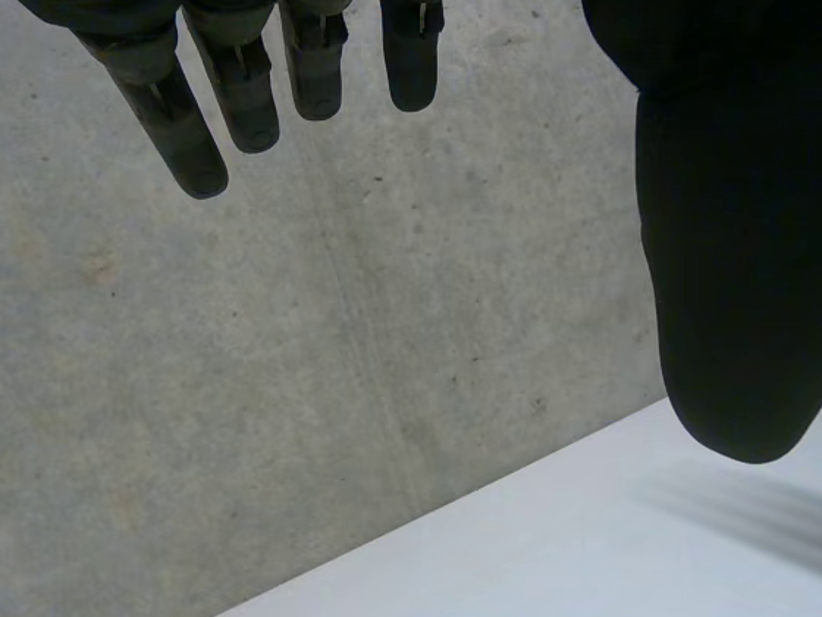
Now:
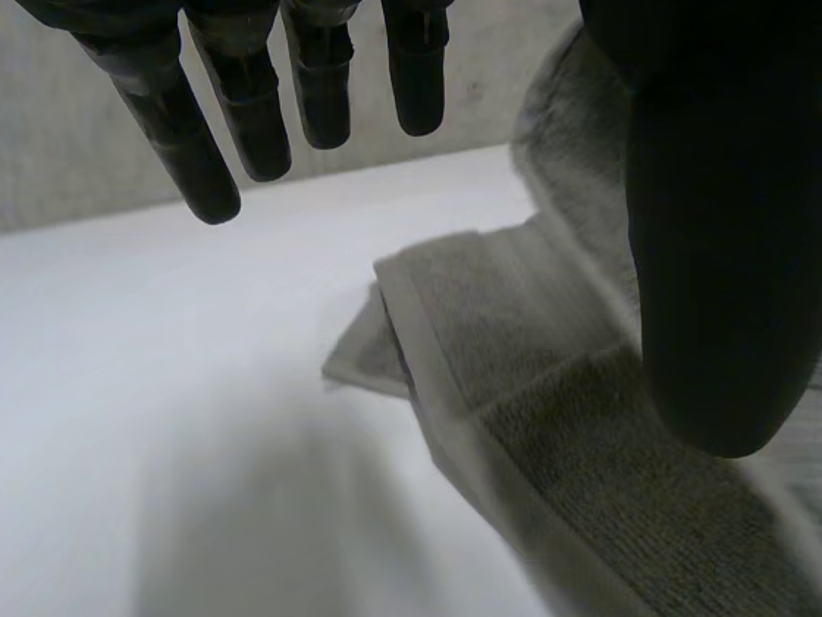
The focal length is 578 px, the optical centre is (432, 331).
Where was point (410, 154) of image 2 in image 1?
[494, 475]
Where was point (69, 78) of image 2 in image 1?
[201, 494]
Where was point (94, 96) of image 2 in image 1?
[221, 502]
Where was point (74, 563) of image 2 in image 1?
out of view
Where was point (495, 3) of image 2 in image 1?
[541, 333]
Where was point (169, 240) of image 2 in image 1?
out of view
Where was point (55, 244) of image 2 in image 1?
out of view
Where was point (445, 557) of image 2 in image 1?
out of view
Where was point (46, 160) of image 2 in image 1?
[181, 570]
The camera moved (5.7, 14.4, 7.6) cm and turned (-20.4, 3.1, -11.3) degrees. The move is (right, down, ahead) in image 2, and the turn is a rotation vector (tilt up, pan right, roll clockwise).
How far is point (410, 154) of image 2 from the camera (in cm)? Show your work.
Same point in image 1: (494, 475)
Lens distortion: small
Without the rotation = (494, 475) rotated by (20.4, -3.1, 11.3) degrees = (453, 273)
Parallax in y = 273 - 154 = 119 px
Pixels from centre = 273 - 331 = -58 px
Depth = (focal length * move down - pixels from centre * move ahead) / parallax = (578 * 14.4 - (-58) * 7.6) / 119 = (8323.2 - (-440.8)) / 119 = 8764 / 119 = 73.6 cm
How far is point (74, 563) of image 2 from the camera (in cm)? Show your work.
Same point in image 1: out of view, so can't triangulate
Depth by eye ~ 30.9 cm
